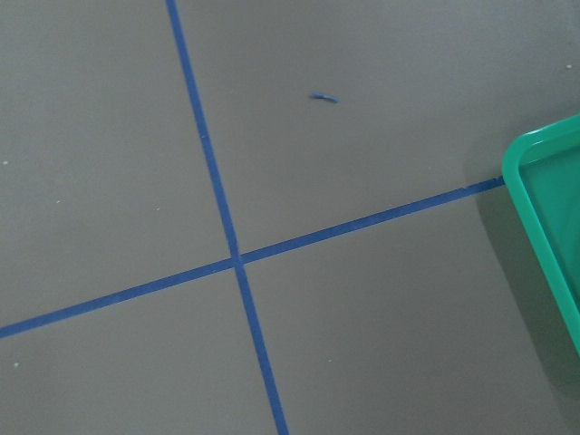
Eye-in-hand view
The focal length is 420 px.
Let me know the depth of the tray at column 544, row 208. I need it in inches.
Approximately 16.2 in.
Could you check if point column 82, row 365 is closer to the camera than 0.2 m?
No.
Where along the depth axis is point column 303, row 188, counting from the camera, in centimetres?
Approximately 43.0 cm.
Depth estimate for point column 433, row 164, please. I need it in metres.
Approximately 0.428 m.
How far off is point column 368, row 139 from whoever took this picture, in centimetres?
Approximately 43.4 cm.
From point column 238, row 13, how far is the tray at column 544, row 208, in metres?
Approximately 0.374 m.
